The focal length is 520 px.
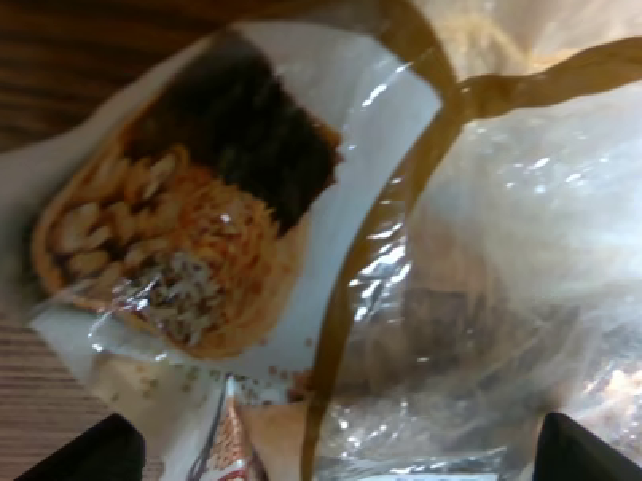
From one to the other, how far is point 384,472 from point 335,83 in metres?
0.061

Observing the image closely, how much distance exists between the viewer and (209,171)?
70 mm

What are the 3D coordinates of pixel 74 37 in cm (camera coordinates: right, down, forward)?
(-3.5, -2.9, 7.4)

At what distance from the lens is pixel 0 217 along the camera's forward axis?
85 millimetres

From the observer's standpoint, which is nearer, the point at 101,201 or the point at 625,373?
the point at 101,201

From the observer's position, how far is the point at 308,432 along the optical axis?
0.263 feet

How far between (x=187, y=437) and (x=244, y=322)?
2.2 cm

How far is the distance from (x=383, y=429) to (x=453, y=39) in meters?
0.059

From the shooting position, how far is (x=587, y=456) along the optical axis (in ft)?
0.238

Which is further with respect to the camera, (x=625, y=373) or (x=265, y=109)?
(x=625, y=373)

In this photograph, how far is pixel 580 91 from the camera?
73 mm

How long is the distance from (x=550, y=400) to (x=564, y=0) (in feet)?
0.211

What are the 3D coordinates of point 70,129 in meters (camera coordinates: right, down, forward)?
(-0.039, -0.017, 0.081)

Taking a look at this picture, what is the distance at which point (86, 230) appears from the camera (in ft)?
0.234

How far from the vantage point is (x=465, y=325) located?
0.082 metres

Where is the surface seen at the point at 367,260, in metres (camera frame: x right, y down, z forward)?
(0.007, 0.003, 0.075)

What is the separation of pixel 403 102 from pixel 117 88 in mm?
43

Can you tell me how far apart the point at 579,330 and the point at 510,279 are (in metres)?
0.017

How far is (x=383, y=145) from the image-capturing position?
69 millimetres

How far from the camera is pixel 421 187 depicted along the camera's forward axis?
0.074 m
